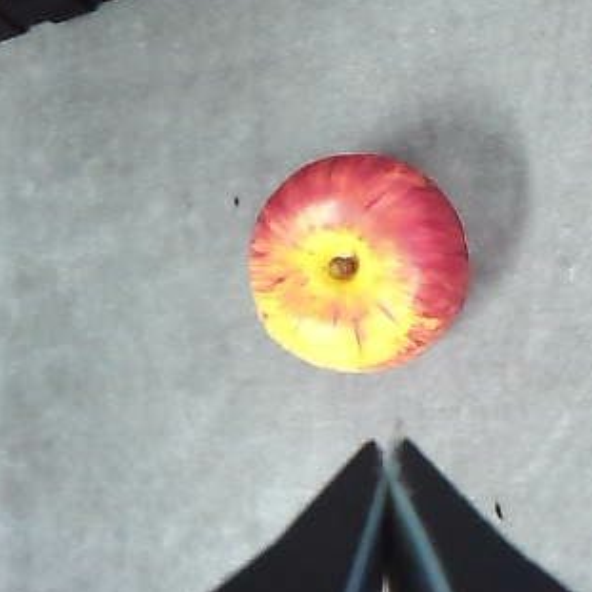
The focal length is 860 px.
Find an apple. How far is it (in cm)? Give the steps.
Position in the image: (358, 246)
Endpoints: (250, 262), (467, 262)
Span in the image = 467 - 250 = 217 px
Actual span ≈ 7.1 cm
Depth = focal length · actual span / span in the image = 860 · 7.1 / 217 = 28.1 cm
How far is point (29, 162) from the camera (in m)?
0.41
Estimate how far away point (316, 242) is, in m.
0.27
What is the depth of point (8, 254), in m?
0.41
